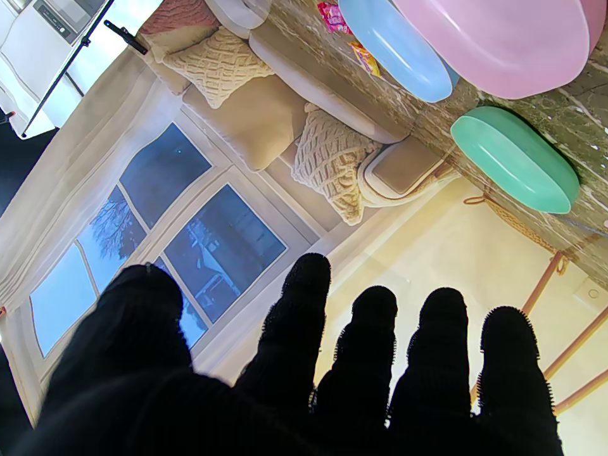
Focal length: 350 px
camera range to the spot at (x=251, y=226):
0.72 metres
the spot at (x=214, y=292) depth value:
0.71 metres
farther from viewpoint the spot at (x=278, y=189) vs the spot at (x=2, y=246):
the spot at (x=2, y=246)
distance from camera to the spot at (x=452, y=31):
0.23 metres
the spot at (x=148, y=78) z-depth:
0.99 metres
